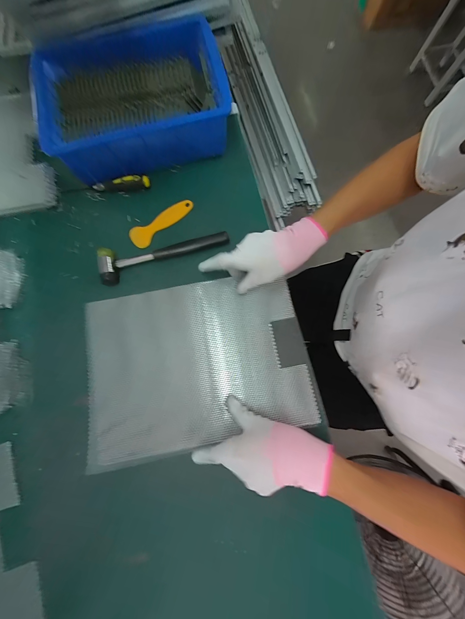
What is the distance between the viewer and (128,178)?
1.294 ft

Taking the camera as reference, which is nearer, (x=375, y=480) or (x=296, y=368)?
(x=375, y=480)

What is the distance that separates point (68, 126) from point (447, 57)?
81.42 inches

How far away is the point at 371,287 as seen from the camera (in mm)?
316

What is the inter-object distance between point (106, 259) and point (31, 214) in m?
0.180

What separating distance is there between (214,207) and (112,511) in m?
0.662

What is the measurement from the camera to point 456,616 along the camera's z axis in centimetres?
51.8

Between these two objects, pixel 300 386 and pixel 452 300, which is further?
pixel 300 386

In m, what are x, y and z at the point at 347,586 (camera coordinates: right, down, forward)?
(0.276, 0.664, 0.536)

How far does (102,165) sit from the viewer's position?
0.378m

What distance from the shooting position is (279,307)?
0.371 meters

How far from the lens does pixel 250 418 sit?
12.23 inches

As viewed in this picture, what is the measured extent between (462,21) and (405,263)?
188.7cm

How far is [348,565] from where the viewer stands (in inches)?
22.60

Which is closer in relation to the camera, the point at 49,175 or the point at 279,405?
the point at 279,405

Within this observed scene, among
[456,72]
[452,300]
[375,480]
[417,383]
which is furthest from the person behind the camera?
[456,72]

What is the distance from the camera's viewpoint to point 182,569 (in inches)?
19.21

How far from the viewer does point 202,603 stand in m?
0.445

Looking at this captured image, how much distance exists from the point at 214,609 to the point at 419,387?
1.977 ft

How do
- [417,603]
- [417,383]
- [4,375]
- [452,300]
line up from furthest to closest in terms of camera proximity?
1. [417,603]
2. [4,375]
3. [417,383]
4. [452,300]

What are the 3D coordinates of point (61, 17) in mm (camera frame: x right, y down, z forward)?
(-269, -461, 354)

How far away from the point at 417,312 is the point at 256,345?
208 mm

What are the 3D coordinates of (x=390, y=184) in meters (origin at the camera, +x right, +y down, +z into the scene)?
(0.218, -0.172, 0.308)
